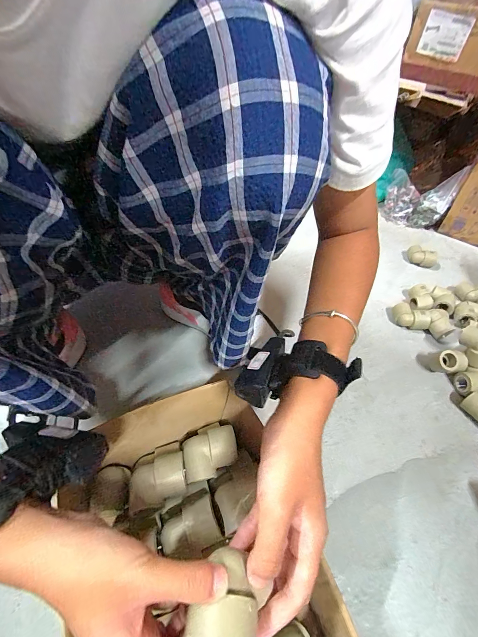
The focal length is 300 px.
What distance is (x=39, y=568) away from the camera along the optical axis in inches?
6.56

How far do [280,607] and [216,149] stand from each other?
11.03 inches

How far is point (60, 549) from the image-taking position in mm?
168

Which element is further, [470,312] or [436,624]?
[470,312]

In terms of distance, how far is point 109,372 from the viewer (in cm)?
48.7

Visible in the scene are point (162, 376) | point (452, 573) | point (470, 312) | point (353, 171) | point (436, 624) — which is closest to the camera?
point (353, 171)

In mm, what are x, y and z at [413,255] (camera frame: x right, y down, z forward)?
(428, -147, 721)

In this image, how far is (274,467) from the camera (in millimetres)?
193

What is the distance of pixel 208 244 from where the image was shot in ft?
0.715

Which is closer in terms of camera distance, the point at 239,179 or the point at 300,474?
the point at 239,179

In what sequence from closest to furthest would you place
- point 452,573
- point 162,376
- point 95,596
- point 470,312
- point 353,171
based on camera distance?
point 95,596
point 353,171
point 452,573
point 162,376
point 470,312

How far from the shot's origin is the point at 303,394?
22.4cm

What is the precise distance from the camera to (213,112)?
155 millimetres

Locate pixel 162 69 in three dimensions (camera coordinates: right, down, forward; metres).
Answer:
(-0.034, -0.111, 0.151)

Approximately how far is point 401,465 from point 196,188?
16.89 inches

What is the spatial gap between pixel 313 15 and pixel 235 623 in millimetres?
322

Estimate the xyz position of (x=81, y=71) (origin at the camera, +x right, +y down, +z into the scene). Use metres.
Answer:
(-0.074, -0.117, 0.162)

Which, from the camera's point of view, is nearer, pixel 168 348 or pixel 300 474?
pixel 300 474

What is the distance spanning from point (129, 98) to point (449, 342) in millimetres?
621

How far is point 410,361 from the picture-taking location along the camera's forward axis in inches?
20.29

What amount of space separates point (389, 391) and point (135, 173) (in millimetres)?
463

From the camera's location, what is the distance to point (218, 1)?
14.2 cm

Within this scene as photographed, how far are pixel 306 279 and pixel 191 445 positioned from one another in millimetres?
403
